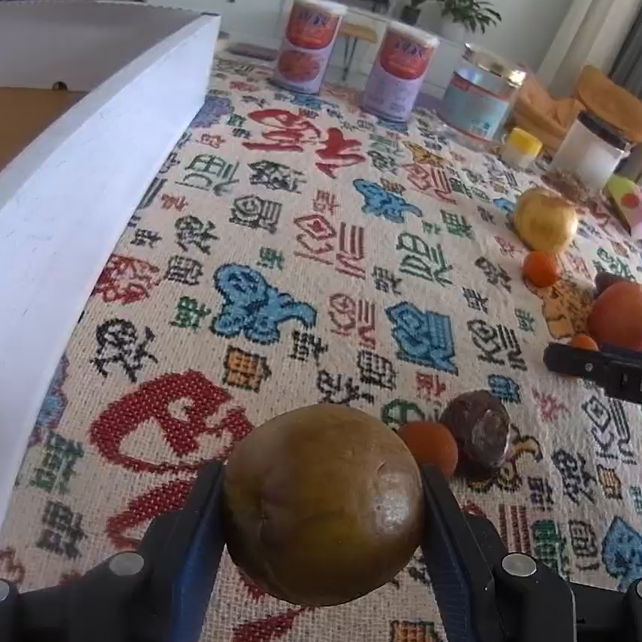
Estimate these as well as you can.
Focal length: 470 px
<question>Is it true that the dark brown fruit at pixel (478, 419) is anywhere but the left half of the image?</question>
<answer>yes</answer>
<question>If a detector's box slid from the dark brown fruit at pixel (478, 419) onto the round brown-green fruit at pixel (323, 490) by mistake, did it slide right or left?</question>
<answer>left</answer>
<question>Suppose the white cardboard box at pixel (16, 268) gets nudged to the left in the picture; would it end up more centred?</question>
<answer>no</answer>
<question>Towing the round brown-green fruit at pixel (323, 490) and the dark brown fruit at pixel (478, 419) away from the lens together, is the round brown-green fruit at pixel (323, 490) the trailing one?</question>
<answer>yes</answer>
